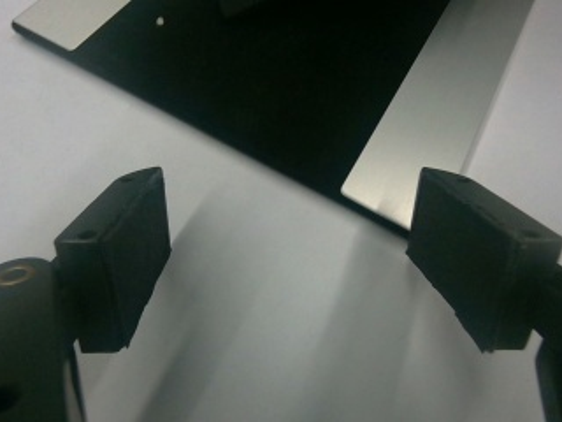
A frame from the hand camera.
estimated 3D distance, the tray seen at [413, 132] to pixel [394, 106]: 1.2 cm
range pixel [172, 331] to pixel [392, 169]: 8.1 cm
the tray seen at [413, 132] distance to camera: 12.9 cm
pixel [468, 364] camera range: 9.8 cm
sensor-to-pixel [172, 331] distance: 9.6 cm
